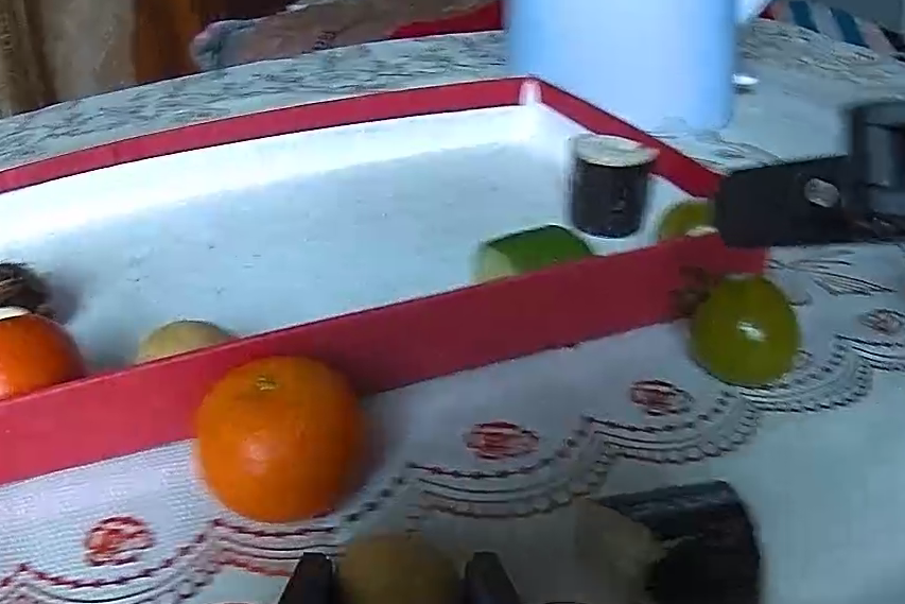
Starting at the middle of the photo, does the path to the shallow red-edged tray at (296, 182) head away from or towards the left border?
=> Towards
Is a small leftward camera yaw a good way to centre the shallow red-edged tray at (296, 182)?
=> Yes
